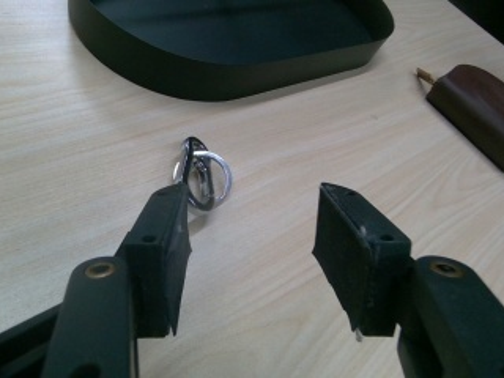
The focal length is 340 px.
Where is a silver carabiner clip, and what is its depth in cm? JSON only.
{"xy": [196, 161], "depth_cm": 17.8}
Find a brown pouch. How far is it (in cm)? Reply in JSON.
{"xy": [495, 117], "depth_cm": 28.0}
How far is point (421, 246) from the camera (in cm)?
20.4
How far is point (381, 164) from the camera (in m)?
0.236
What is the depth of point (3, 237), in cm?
13.2
